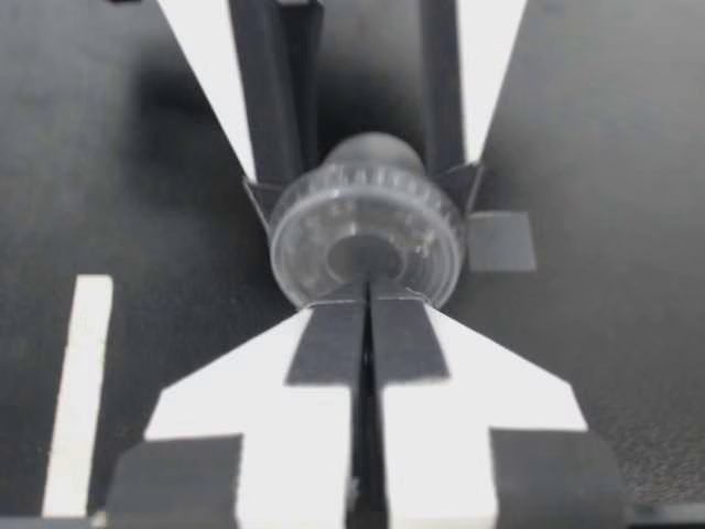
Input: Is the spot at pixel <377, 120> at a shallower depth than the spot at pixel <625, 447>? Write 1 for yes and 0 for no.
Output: 0
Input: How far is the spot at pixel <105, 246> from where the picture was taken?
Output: 17.7 centimeters, roughly.
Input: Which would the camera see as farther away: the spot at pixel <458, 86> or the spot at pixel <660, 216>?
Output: The spot at pixel <660, 216> lies farther out.
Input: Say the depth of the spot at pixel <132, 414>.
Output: It's roughly 16.1 centimeters from the lens.
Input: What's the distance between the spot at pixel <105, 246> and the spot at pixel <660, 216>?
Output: ~15.0 centimeters
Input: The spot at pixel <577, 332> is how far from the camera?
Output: About 18.1 centimeters.
